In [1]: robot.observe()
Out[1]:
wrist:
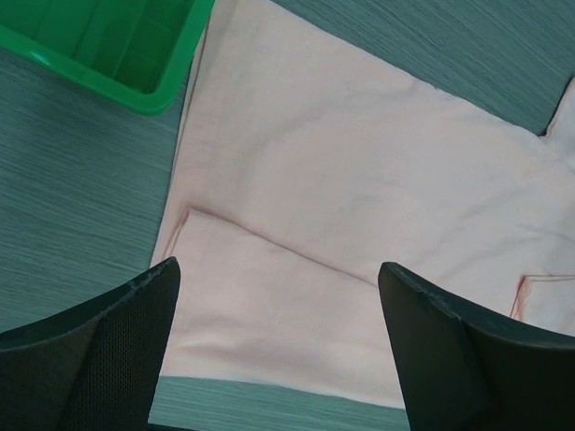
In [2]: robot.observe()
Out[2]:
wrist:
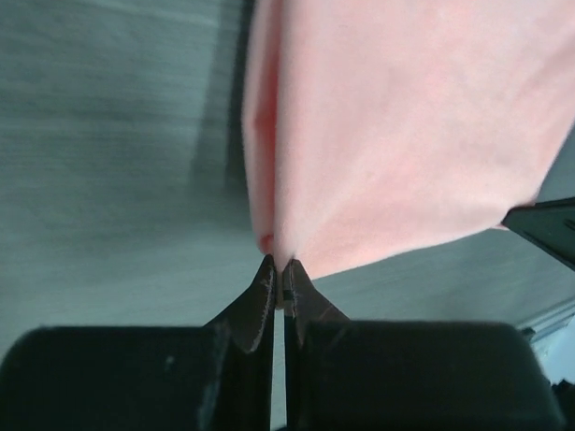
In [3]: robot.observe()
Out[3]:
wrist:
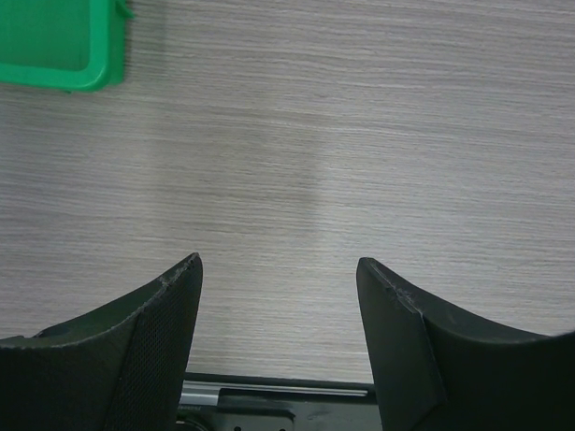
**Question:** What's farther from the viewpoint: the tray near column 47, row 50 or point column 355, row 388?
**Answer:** point column 355, row 388

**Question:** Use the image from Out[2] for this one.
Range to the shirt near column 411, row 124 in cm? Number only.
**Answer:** 18.3

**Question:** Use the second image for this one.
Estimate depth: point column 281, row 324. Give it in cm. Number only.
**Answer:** 8.0

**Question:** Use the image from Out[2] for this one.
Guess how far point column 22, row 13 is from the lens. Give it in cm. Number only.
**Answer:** 9.9

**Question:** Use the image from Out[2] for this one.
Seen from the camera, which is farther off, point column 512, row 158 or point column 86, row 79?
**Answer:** point column 512, row 158

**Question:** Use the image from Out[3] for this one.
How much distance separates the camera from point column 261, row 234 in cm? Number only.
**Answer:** 30.8

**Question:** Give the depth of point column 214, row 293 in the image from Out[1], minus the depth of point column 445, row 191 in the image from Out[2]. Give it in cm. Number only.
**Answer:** 9.6

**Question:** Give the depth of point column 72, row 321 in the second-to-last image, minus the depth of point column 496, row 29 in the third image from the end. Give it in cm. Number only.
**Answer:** -24.9

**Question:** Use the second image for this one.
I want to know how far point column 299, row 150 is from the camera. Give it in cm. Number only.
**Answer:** 14.8

